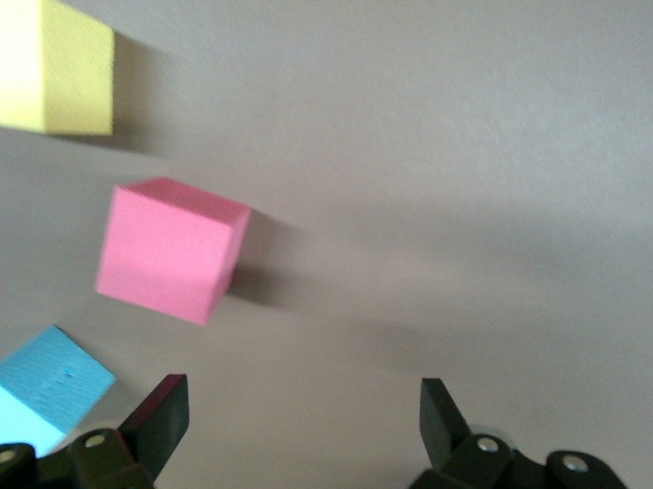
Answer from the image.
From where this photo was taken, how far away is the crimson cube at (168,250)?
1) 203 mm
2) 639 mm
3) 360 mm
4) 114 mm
1
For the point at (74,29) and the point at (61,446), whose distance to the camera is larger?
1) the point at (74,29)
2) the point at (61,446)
2
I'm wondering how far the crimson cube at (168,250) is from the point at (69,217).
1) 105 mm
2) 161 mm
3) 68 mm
1
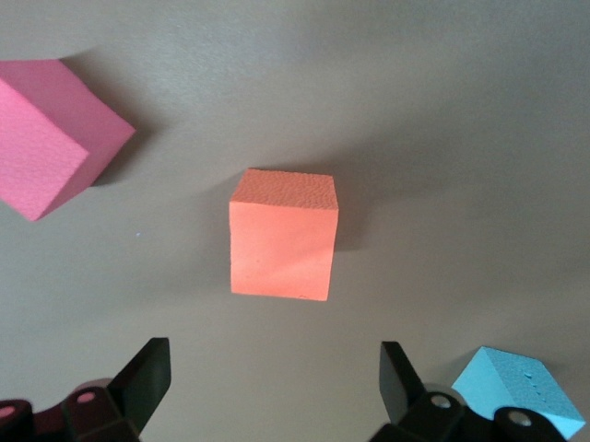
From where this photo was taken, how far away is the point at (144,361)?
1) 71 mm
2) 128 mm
2
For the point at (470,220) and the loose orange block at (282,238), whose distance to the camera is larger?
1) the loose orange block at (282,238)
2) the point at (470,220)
2
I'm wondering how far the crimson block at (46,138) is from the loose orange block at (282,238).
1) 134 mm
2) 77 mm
1
